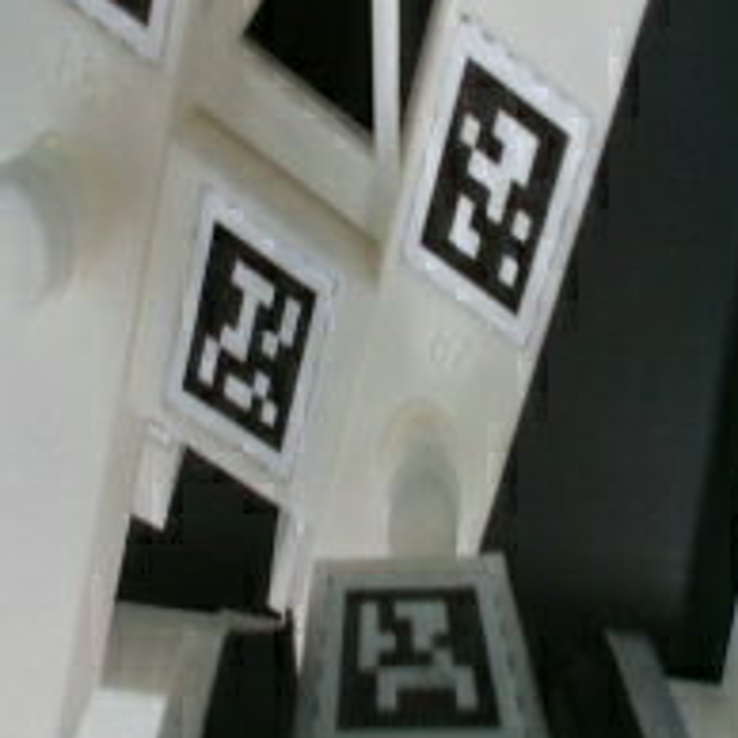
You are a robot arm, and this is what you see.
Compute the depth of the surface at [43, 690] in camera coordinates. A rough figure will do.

0.12 m

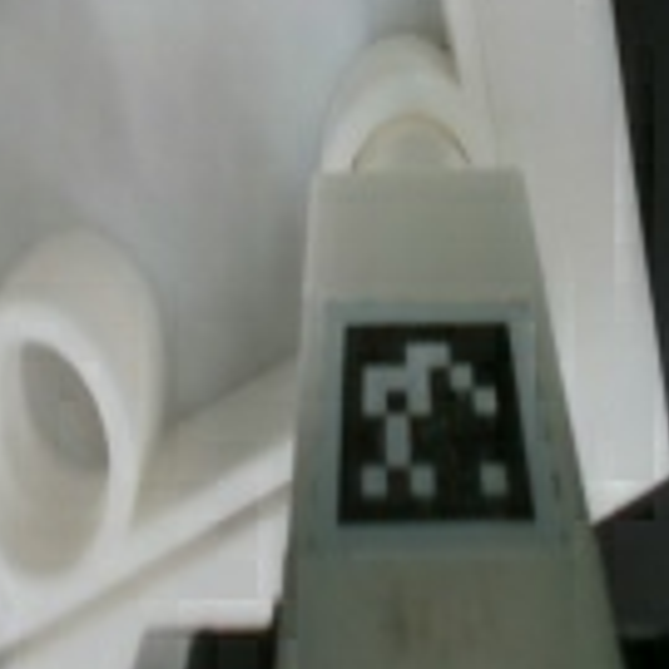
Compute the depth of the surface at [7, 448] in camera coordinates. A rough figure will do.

0.16 m

